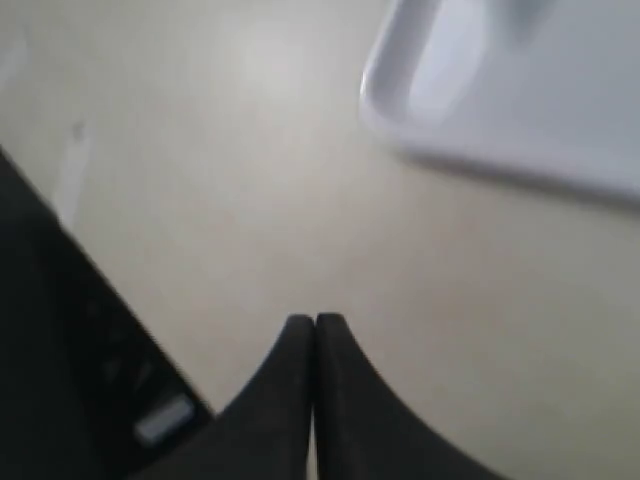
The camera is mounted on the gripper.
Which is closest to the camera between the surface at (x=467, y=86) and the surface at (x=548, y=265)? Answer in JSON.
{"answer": "surface at (x=548, y=265)"}
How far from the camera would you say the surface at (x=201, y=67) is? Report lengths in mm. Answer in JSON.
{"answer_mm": 270}
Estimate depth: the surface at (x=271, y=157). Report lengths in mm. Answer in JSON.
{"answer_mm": 235}
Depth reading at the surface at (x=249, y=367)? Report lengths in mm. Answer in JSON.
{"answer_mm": 214}
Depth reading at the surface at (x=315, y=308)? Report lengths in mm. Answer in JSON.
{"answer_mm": 207}
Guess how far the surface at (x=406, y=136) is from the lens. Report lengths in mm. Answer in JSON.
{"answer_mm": 205}
